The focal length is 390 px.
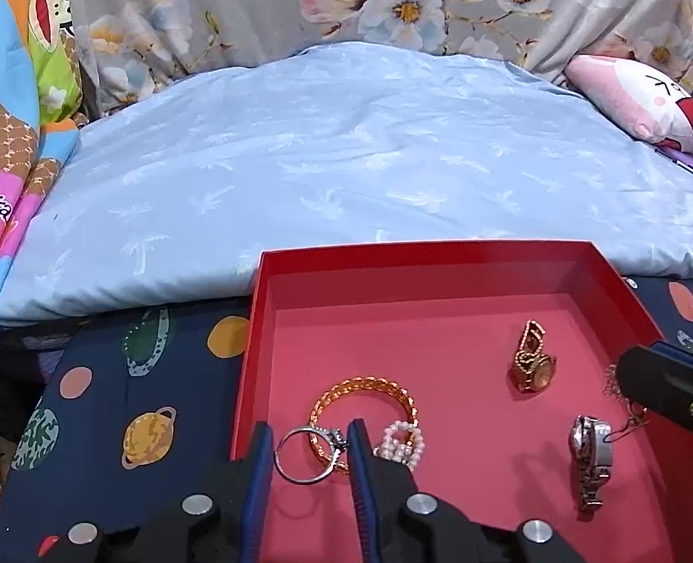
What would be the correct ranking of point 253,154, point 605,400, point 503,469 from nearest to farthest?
point 503,469, point 605,400, point 253,154

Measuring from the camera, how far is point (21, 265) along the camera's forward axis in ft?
0.865

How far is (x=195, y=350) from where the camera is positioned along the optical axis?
0.241 meters

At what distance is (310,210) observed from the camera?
304 millimetres

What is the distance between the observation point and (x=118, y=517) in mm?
147

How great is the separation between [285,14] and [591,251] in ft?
2.885

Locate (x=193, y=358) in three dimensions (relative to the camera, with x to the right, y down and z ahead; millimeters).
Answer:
(-100, 49, 235)

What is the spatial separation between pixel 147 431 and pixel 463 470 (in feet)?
0.586

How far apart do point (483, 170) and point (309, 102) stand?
1.166 feet

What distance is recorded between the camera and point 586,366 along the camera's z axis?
219 millimetres

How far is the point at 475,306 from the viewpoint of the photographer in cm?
26.2

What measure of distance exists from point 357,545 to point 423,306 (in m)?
0.162

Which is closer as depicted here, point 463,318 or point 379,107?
point 463,318

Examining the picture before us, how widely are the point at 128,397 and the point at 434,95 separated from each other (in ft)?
2.244

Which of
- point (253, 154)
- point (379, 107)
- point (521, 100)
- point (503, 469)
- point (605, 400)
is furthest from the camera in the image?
point (521, 100)

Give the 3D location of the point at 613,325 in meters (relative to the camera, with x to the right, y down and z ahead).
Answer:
(0.187, 0.024, 0.221)

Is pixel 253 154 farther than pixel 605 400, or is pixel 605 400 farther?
pixel 253 154

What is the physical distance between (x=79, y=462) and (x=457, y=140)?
49.8 cm

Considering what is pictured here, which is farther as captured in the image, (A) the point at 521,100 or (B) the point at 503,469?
(A) the point at 521,100

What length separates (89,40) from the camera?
625 mm

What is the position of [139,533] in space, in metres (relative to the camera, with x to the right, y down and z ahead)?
(-0.044, 0.054, 0.061)

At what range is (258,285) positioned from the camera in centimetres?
21.2

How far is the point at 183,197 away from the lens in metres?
0.329
